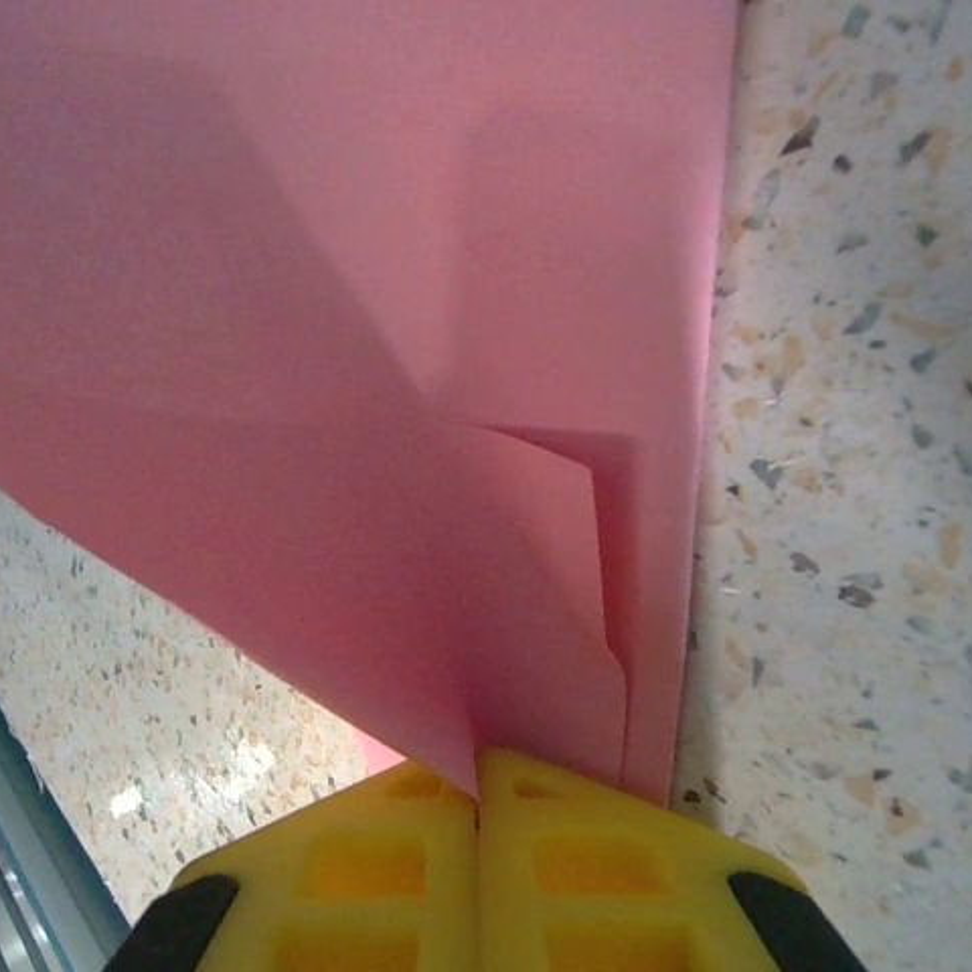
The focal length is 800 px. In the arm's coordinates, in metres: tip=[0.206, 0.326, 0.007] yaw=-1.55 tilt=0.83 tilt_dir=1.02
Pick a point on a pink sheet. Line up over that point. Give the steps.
Pink sheet: pixel (310, 302)
Going straight down, the gripper lands at: (498, 780)
Error right in the image ≈ -0.010 m
Error up in the image ≈ 0.055 m
Image right, in the arm's axes = (cos(yaw), sin(yaw)) = (cos(-1.55), sin(-1.55)) = (0.021, -1.000)
Image up, in the arm's axes = (-sin(yaw), cos(yaw)) = (1.000, 0.021)
Move = error right · image right + error up · image up = -0.010 · (0.021, -1.000) + 0.055 · (1.000, 0.021) = (0.055, 0.011) m
Target = tip + move = (0.206, 0.326) + (0.055, 0.011) = (0.261, 0.337) m
Length of the move = √(0.055² + 0.011²) = 0.056 m
Lined up before the move (within 0.02 m)? 0.056 ≥ 0.02, so no
